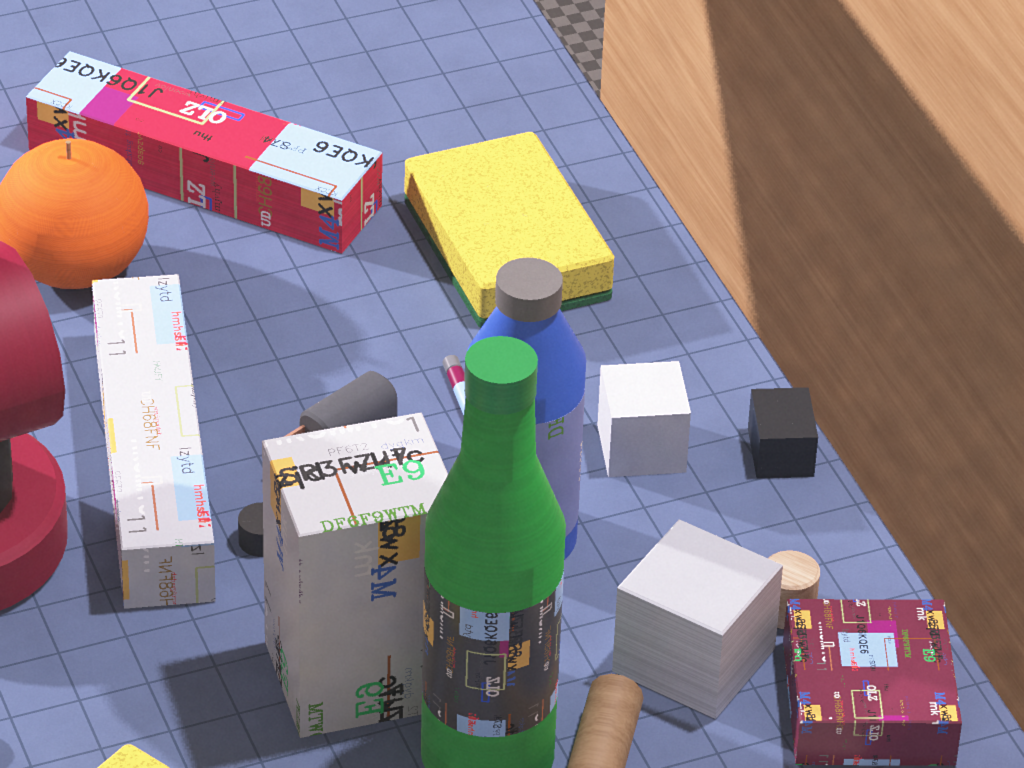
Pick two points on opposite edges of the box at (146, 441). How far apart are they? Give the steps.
True size: about 4.3 cm
Edges: (107, 445), (199, 436)
Size in pixels = sqrt((199 - 107)^2 + (445 - 436)^2) = 92 px
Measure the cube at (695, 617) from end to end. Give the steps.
True size: about 7.6 cm
Edges: (661, 693), (731, 542)
Size in pixels = sqrt((731 - 661)^2 + (693 - 542)^2) = 166 px
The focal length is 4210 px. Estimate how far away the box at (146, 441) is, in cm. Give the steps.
Depth = focal length * true size / size in pixels = 4210 * 4.3 / 92 = 196.8 cm
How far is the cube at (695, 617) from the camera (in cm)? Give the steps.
Depth = focal length * true size / size in pixels = 4210 * 7.6 / 166 = 192.7 cm
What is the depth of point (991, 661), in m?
2.598
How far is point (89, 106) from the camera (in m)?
2.174
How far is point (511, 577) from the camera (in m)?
1.772
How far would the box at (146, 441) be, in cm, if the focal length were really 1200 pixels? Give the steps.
Depth = focal length * true size / size in pixels = 1200 * 4.3 / 92 = 56.1 cm
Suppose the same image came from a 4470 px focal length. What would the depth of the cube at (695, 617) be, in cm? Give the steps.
Depth = focal length * true size / size in pixels = 4470 * 7.6 / 166 = 204.7 cm
